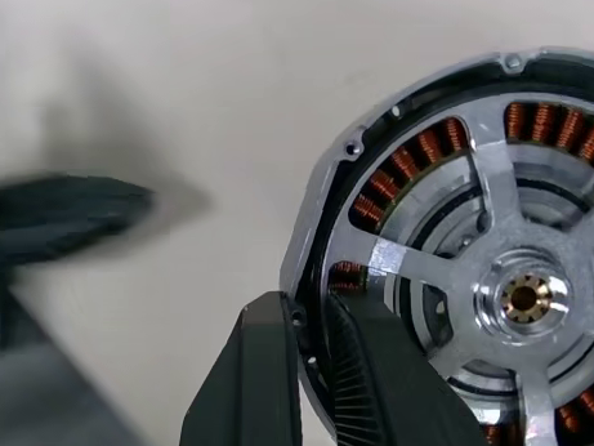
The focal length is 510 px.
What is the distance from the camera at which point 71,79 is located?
0.740 ft

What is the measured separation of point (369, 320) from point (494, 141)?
0.042m

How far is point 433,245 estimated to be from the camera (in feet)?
0.323

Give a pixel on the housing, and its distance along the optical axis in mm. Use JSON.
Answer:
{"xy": [407, 123], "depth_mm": 96}

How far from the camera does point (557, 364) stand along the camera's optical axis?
0.096 meters

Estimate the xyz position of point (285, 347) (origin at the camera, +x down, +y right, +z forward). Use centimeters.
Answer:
(1.8, -0.2, 7.3)

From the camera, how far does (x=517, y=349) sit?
95 millimetres

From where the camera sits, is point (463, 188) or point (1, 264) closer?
point (463, 188)

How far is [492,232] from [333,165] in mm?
31

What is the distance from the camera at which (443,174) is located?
97 mm

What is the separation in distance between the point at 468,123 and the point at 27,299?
0.630ft

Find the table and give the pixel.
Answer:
(164, 59)

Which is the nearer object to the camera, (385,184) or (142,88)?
(385,184)

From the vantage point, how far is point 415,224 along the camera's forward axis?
9.8 cm

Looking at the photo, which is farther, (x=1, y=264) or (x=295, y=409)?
(x=1, y=264)

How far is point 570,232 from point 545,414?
0.033 metres

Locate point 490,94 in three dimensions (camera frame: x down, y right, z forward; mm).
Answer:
(-23, 34, 95)

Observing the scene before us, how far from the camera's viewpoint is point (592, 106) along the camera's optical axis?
9.4 centimetres

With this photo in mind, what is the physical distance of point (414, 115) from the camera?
0.097 m
